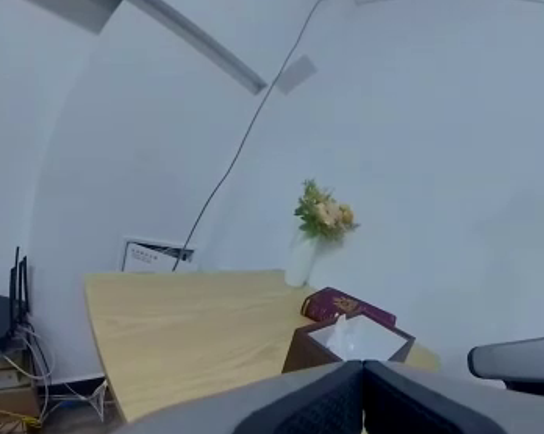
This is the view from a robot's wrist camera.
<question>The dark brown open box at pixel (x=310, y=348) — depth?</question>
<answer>About 281 millimeters</answer>
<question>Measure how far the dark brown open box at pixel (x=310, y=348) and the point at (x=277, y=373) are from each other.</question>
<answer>About 90 millimeters</answer>
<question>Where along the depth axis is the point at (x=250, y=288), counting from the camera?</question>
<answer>About 638 millimeters</answer>
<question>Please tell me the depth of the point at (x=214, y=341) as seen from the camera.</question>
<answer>About 380 millimeters</answer>
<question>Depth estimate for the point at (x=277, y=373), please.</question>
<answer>About 323 millimeters</answer>
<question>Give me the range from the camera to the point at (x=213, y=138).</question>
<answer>About 1022 millimeters</answer>
